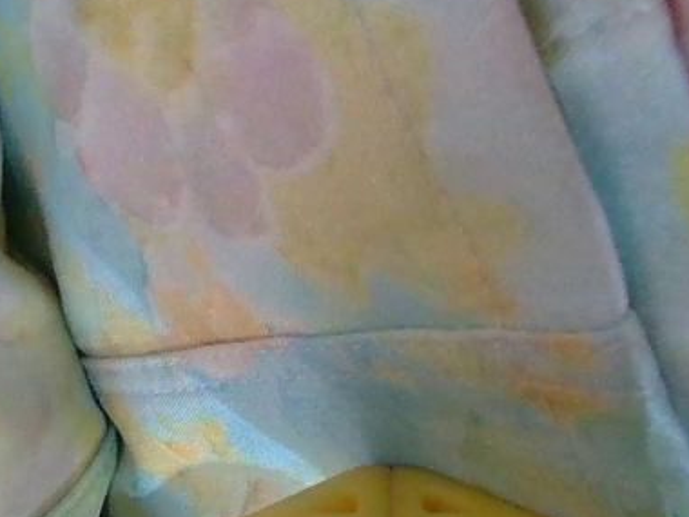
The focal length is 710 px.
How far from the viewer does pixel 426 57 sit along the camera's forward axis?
6.3 cm

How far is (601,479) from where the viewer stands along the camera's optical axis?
70mm

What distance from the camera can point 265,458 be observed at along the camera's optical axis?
10.9 centimetres

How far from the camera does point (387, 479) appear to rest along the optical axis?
0.09 m

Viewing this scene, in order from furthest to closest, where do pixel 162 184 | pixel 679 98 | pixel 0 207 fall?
pixel 0 207
pixel 162 184
pixel 679 98

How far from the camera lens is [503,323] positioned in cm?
7.0

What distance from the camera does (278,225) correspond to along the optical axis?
87mm

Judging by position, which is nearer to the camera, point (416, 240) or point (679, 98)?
point (679, 98)

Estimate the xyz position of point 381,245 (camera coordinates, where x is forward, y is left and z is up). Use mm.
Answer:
(77, -4, 1)

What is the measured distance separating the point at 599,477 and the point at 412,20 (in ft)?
0.16

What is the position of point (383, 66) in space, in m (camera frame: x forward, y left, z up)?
(0.067, -0.004, 0.018)

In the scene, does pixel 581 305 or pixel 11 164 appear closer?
pixel 581 305

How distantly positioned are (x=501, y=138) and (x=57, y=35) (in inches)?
2.84

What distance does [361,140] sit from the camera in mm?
72

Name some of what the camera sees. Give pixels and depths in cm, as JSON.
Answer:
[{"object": "hem", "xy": [354, 361], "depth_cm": 8.7}]

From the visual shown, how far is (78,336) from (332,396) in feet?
0.20

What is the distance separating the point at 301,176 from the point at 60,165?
54mm

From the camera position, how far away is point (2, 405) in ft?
0.39
